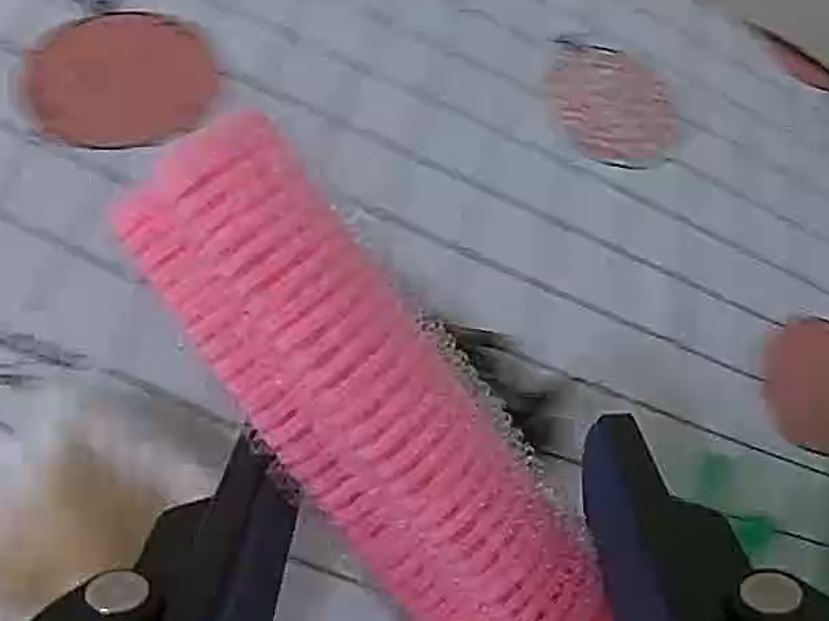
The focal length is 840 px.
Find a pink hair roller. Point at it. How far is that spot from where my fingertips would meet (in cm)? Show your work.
Where the fingertips would meet: pixel (431, 443), depth ≈ 13.1 cm
Pink hair roller: pixel (335, 371), depth ≈ 10.1 cm
Ahead = object depth - fingertip depth = 10.1 - 13.1 = -3.0 cm
Right of the fingertips ≈ -1.2 cm
Down from the fingertips ≈ -1.7 cm
Straight-line distance = √(ahead² + right² + down²) = √((-3.0)² + (-1.2)² + (-1.7)²) = 3.7 cm
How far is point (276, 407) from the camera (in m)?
0.100
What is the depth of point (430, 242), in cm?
28.1
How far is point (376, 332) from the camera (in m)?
0.105
